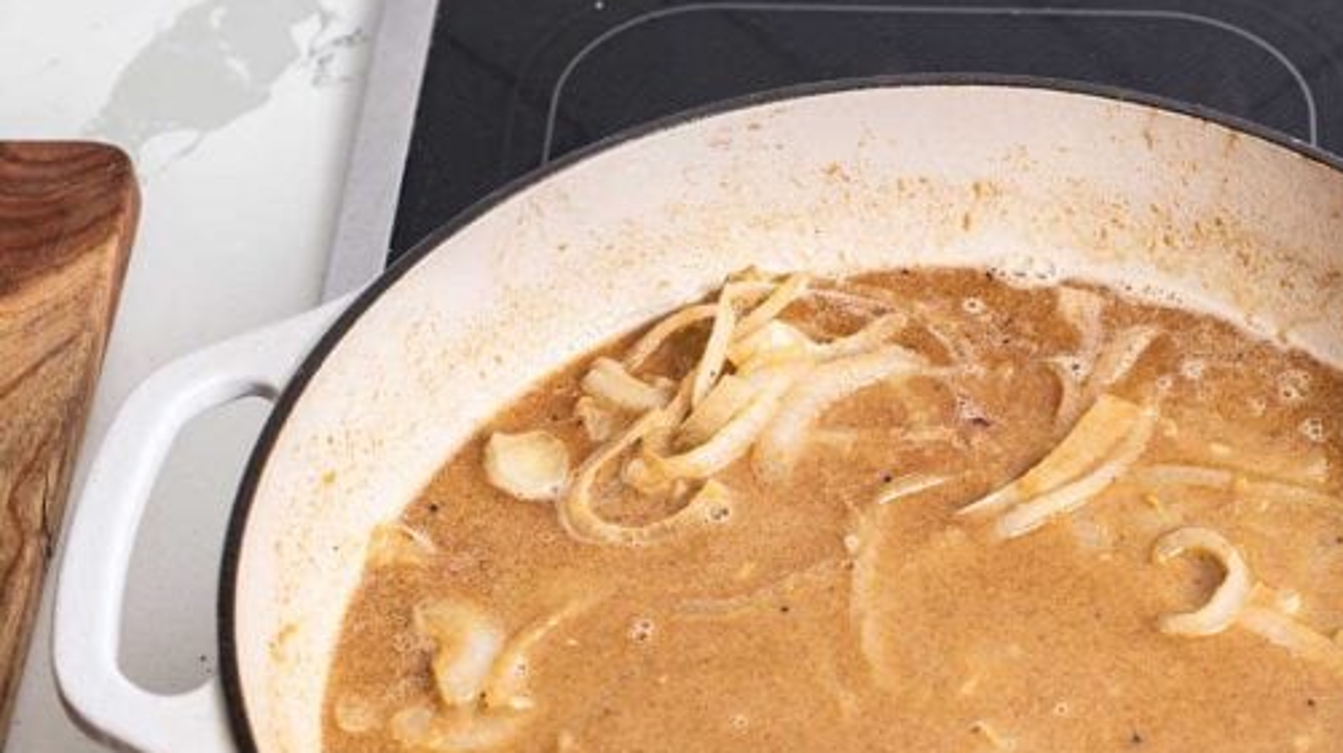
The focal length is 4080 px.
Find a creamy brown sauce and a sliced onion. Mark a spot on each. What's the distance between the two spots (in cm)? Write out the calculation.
Creamy brown sauce: pixel (950, 711), depth ≈ 92.3 cm
Sliced onion: pixel (1062, 456), depth ≈ 97.7 cm
Gap in the image plane ≈ 6.3 cm
Depth gap = 97.7 − 92.3 = 5.4 cm
Total distance = √(gap in the image plane² + depth gap²) = √(6.3² + 5.4²) = 8.3 cm
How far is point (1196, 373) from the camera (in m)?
1.010
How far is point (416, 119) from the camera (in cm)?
108.9
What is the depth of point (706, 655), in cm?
93.9
